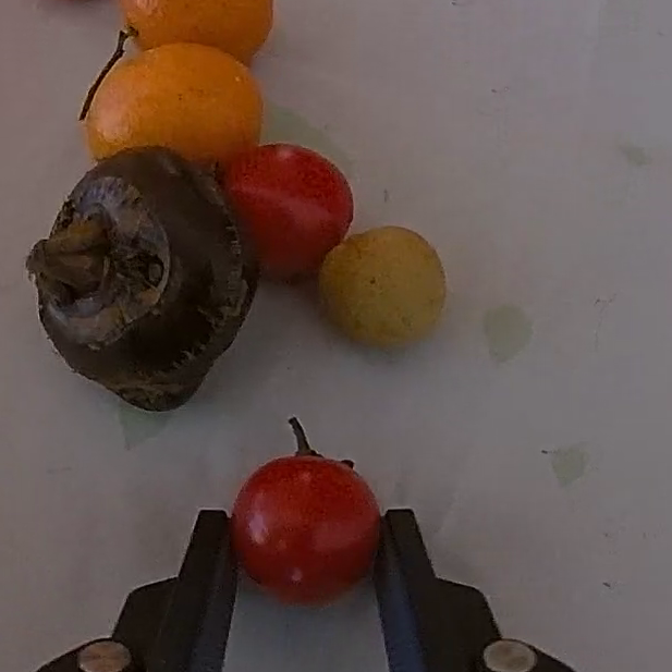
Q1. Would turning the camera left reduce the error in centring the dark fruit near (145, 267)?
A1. yes

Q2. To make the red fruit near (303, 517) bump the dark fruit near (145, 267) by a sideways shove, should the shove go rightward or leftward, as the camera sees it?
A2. leftward

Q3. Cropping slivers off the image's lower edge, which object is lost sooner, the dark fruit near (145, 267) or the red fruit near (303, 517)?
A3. the red fruit

